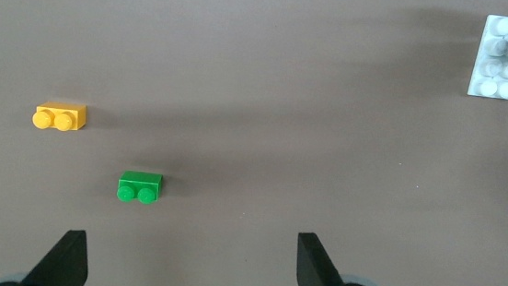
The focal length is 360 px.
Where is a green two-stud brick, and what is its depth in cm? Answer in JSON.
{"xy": [138, 185], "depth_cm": 56.0}
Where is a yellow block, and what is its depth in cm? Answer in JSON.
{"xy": [52, 114], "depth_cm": 53.3}
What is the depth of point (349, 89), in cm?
56.8
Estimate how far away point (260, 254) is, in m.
0.629
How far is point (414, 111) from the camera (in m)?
0.576
